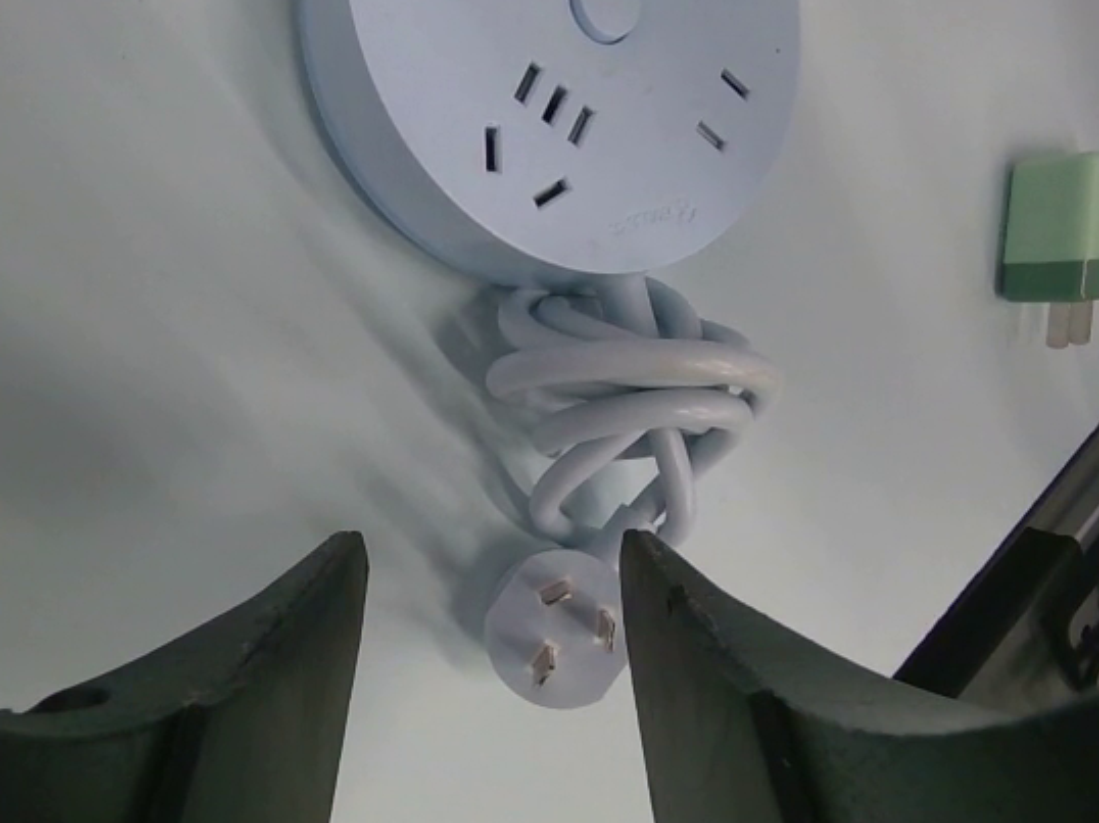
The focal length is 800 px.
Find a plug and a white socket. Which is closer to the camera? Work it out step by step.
Plug: at (1075, 227), depth ~ 24.2 cm
White socket: at (554, 123), depth ~ 14.5 cm
Comparison: 14.5 < 24.2
Closer to the camera: white socket
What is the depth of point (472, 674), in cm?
19.5
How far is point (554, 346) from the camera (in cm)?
15.1
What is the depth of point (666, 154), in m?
0.156
